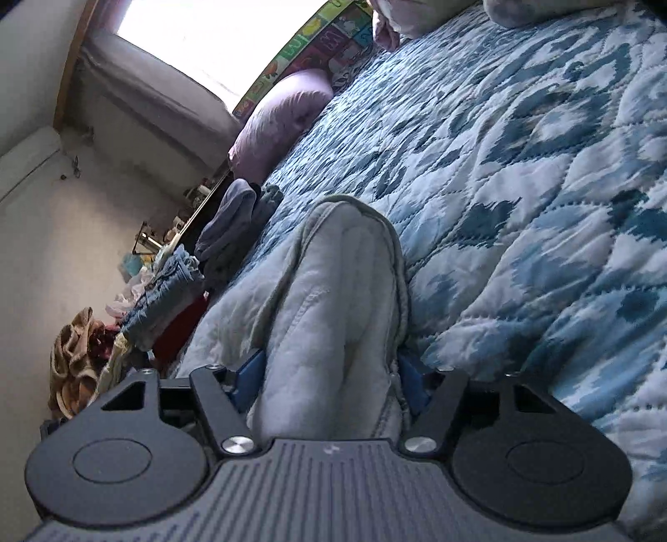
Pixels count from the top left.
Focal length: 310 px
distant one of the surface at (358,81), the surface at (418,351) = surface at (358,81)
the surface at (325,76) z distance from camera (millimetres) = 1426
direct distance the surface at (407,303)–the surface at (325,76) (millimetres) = 1705
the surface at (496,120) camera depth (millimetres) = 177
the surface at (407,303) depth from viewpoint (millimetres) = 142
